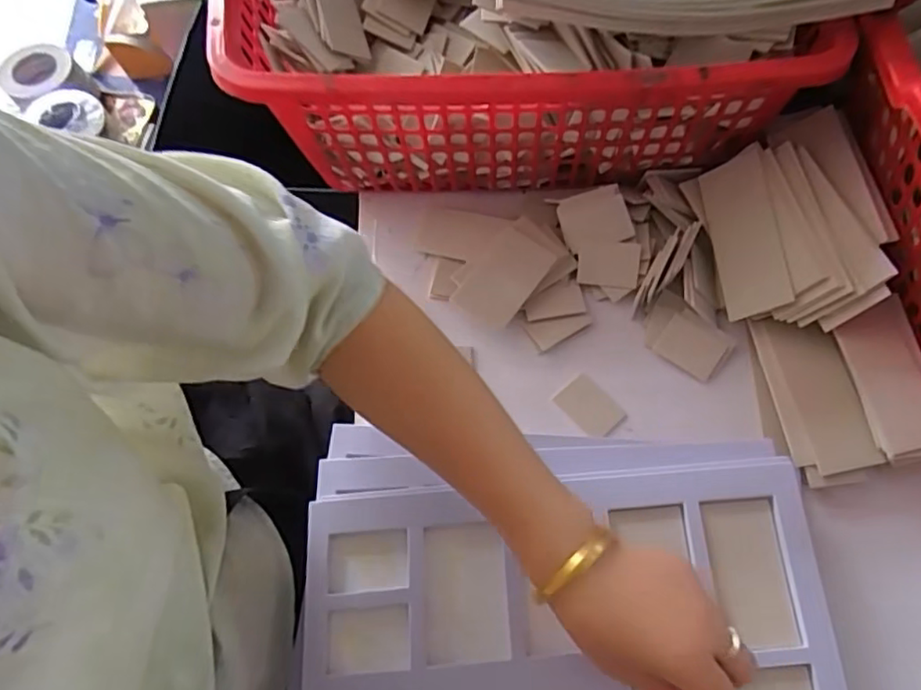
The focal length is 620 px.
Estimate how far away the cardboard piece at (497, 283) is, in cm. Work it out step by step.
Opposite edges: (530, 237), (469, 316)
Real span ≈ 8.9 cm
Span in pixels = √((530 − 469)² + (316 − 237)²) = 100 px
Distance = focal length × real span ÷ span in pixels = 620 × 8.9 ÷ 100 = 55.2 cm
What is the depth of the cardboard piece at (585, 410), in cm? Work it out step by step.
Opposite edges: (566, 384), (614, 432)
Real span ≈ 5.7 cm
Span in pixels = √((614 − 566)² + (432 − 384)²) = 68 px
Distance = focal length × real span ÷ span in pixels = 620 × 5.7 ÷ 68 = 52.0 cm
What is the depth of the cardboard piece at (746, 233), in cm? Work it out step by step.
Opposite edges: (729, 160), (763, 316)
Real span ≈ 13.8 cm
Span in pixels = √((763 − 729)² + (316 − 160)²) = 160 px
Distance = focal length × real span ÷ span in pixels = 620 × 13.8 ÷ 160 = 53.5 cm
